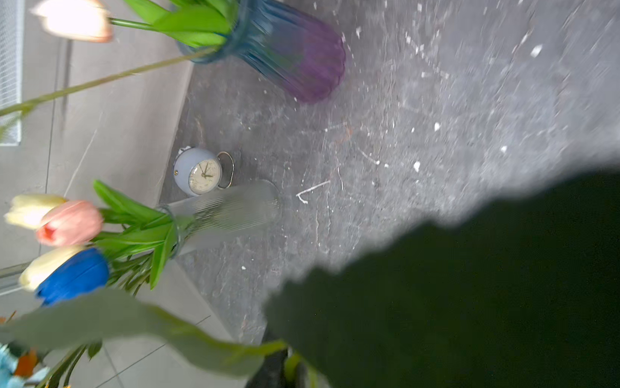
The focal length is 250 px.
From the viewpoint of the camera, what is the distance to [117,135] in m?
0.528

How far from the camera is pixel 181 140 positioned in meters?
0.587

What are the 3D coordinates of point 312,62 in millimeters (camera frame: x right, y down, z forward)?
(3, -161, 319)

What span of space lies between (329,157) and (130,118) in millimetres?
467

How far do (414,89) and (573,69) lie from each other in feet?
0.476

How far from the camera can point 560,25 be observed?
26.3cm

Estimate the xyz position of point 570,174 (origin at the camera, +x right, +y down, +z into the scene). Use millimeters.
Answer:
(263, -20, 276)

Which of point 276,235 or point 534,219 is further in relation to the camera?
point 276,235

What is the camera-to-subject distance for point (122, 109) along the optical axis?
510mm

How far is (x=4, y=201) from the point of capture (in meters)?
0.436

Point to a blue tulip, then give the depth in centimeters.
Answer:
(76, 275), 19.8 centimeters

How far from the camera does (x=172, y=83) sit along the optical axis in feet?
1.839

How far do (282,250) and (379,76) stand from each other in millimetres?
317

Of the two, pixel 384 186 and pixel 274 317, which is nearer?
pixel 384 186

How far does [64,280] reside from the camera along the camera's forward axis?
19.4cm

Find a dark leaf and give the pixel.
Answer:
[478,291]

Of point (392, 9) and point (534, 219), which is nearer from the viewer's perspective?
point (534, 219)

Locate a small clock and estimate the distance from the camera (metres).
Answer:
(200, 172), 0.467 metres

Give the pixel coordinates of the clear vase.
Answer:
[227,212]

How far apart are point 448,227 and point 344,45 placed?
278 millimetres

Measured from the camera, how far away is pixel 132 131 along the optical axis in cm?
54.9
